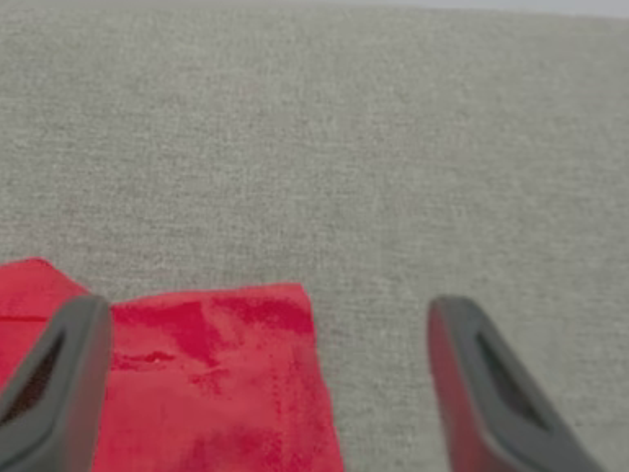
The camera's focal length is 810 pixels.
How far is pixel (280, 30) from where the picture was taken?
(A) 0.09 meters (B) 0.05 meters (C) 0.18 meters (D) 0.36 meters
D
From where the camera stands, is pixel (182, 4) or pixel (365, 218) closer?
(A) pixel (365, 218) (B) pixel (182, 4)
A
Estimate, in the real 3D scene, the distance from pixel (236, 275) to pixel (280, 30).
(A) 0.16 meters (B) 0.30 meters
A
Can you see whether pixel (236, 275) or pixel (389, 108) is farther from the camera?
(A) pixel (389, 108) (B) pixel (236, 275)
A
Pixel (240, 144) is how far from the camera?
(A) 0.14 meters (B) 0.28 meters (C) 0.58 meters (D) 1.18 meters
B
